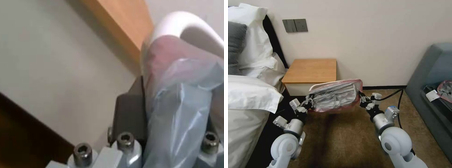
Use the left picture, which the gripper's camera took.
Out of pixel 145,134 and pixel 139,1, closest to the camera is pixel 145,134.
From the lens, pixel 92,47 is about 265 mm away.
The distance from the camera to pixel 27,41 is 261 mm.
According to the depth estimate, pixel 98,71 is 279 mm from the camera.
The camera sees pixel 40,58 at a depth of 271 mm.
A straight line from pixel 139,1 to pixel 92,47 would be 244 mm long.
